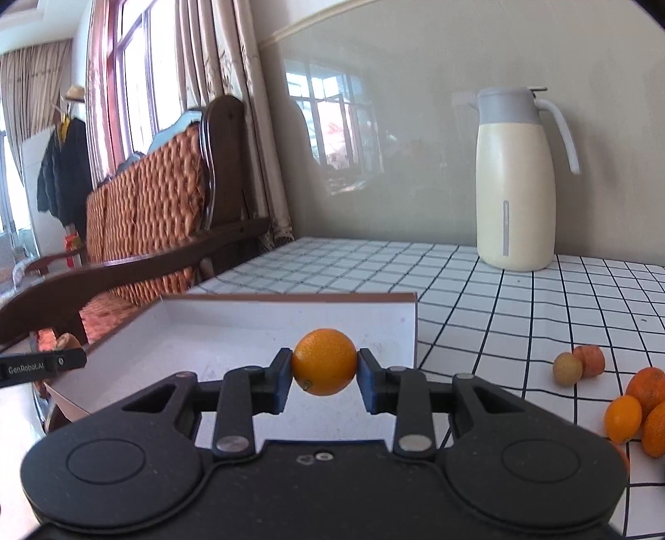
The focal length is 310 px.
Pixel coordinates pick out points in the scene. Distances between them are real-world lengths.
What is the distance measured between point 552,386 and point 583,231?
399mm

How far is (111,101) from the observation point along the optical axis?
1435 mm

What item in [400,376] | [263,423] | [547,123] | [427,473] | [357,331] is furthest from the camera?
[547,123]

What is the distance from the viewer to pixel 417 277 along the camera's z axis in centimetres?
44.2

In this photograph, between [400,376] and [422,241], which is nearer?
[400,376]

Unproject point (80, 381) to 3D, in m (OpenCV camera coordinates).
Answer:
(-0.271, 0.107, 0.248)

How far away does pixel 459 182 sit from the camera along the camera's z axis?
537mm

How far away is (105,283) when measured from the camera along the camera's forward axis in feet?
1.446

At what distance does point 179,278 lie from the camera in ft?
2.425

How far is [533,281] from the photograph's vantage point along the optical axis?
0.368 m

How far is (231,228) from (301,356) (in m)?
0.604

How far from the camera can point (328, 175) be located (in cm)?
70.8

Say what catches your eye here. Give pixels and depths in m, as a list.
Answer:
- cream thermos jug (515, 178): 0.356 m
- checked tablecloth (519, 312): 0.306 m

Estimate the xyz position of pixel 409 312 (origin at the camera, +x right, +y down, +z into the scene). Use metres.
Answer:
(0.078, 0.028, 0.285)

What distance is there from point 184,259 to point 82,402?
0.384 meters

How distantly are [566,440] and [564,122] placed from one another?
44.8 centimetres

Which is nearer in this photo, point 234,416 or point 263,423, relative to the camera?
point 234,416

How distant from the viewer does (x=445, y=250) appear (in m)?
0.533
